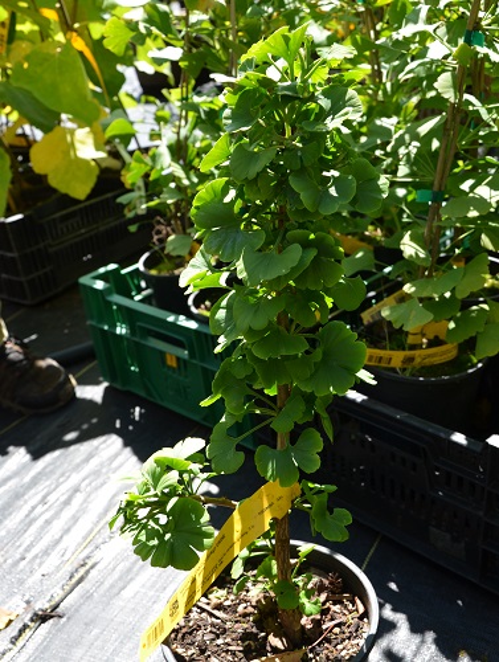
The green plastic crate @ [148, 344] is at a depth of 2.3 meters.
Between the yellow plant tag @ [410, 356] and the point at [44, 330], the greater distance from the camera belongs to the point at [44, 330].
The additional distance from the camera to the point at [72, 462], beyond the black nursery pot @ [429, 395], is 0.3 meters.
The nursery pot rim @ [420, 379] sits 1.9 meters from the camera.
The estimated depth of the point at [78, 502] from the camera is 2.2 meters.
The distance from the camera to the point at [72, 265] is 3.0 meters.
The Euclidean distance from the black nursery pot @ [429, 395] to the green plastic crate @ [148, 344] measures 0.6 meters.
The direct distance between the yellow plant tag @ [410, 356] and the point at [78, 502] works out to 0.7 meters.
